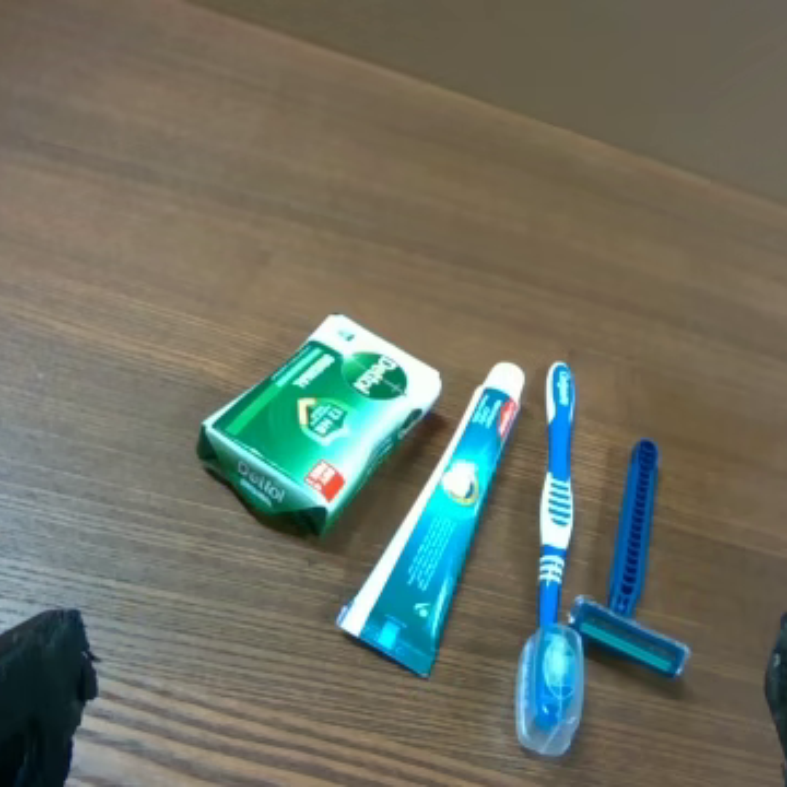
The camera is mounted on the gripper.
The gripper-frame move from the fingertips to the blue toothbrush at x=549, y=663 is 38 millimetres right, 106 millimetres down and 97 millimetres forward.
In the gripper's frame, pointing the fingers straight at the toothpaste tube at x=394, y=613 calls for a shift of 12 millimetres left and 98 millimetres down.
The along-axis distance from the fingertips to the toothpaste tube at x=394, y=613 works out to 111 millimetres.
